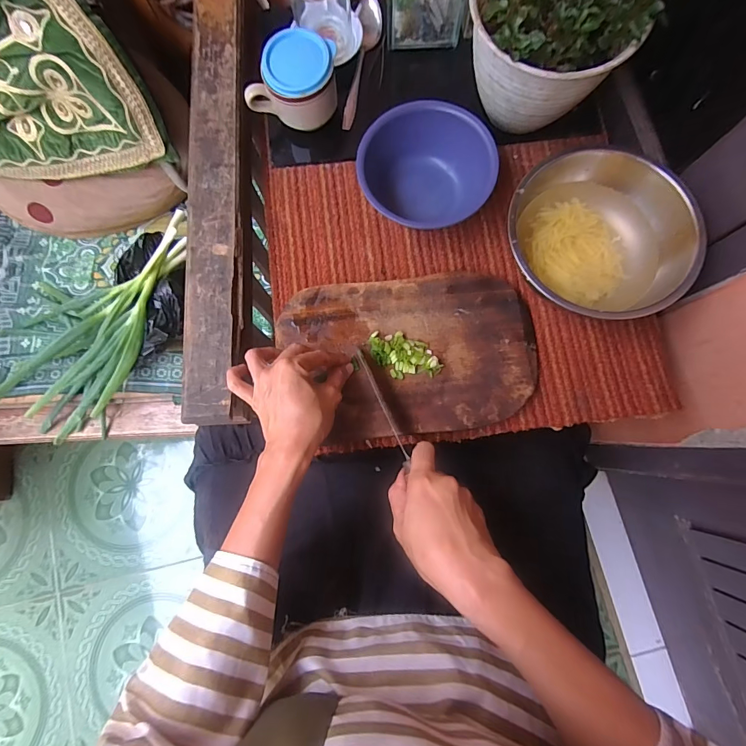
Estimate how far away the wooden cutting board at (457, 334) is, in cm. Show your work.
Edge pixels: (275, 344), (529, 311)
True size ≈ 28.9 cm
Size in pixels = √((529 − 275)² + (344 − 311)²) = 256 px
Focal length ≈ 390 px
Depth = focal length × true size / size in pixels = 390 × 28.9 / 256 = 44.0 cm
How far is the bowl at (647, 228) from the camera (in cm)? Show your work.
Edge pixels: (507, 233), (706, 233)
True size ≈ 21.8 cm
Size in pixels = 706 − 507 = 199 px
Depth = focal length × true size / size in pixels = 390 × 21.8 / 199 = 42.7 cm
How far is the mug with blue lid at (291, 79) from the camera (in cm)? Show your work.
Edge pixels: (295, 26), (295, 130)
True size ≈ 12.6 cm
Size in pixels = 130 − 26 = 104 px
Depth = focal length × true size / size in pixels = 390 × 12.6 / 104 = 47.2 cm
